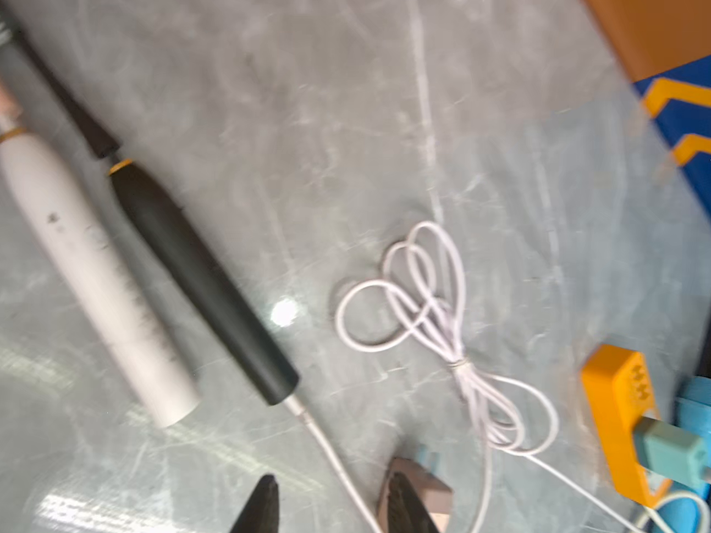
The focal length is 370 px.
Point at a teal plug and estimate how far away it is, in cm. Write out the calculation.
Pixel: (672, 451)
Opposite edges: (661, 475), (680, 428)
Size in the image = √((680 - 661)² + (475 - 428)²) = 51 px
Real size ≈ 4.5 cm
Depth = focal length · real size / size in the image = 370 · 4.5 / 51 = 32.6 cm
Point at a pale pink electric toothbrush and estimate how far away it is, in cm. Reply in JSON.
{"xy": [45, 188], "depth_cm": 15.4}
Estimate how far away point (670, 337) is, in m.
0.43
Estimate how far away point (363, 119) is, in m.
0.24
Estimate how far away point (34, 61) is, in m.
0.16
